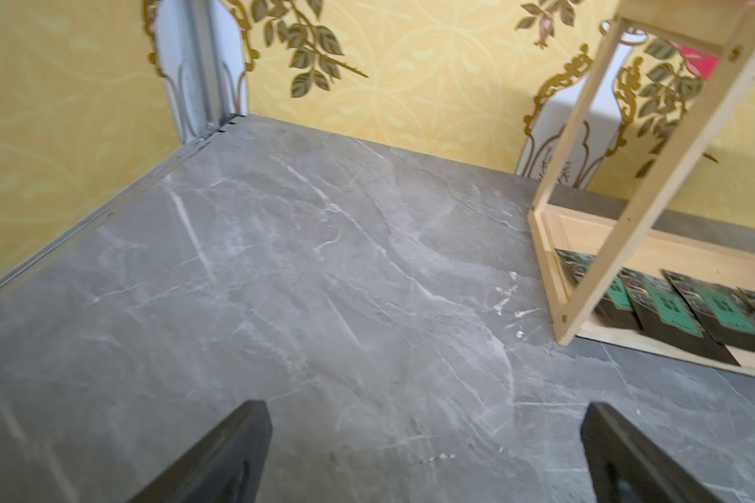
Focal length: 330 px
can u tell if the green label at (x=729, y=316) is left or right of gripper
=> Right
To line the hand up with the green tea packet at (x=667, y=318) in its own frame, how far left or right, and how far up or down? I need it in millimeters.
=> Right 211 millimeters, down 101 millimeters
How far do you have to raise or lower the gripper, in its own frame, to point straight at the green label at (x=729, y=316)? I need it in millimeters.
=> Down 115 millimeters
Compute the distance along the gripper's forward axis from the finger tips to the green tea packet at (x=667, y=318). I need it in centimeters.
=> Roughly 15.9 centimeters
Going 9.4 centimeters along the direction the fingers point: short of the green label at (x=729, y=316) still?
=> Yep
